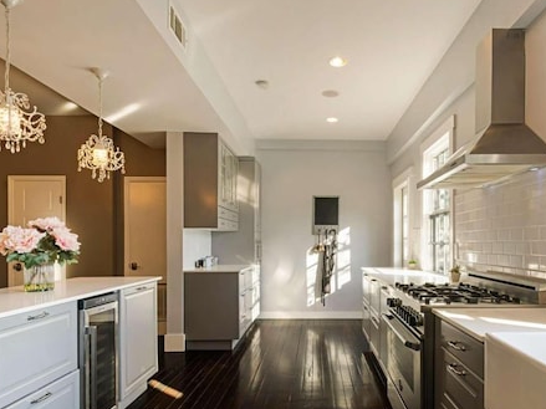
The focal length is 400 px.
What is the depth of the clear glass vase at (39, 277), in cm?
246.3
